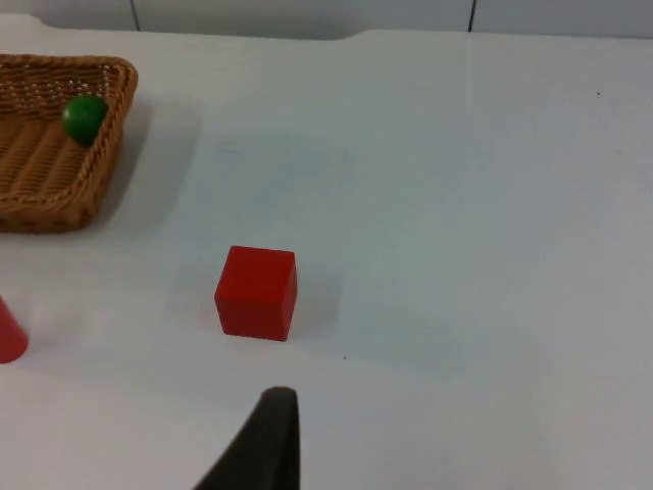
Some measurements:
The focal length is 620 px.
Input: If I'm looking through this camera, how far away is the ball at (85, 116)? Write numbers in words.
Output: fifty-five centimetres
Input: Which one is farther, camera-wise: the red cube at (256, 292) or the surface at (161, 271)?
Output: the surface at (161, 271)
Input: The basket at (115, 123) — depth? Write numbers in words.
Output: fifty-three centimetres
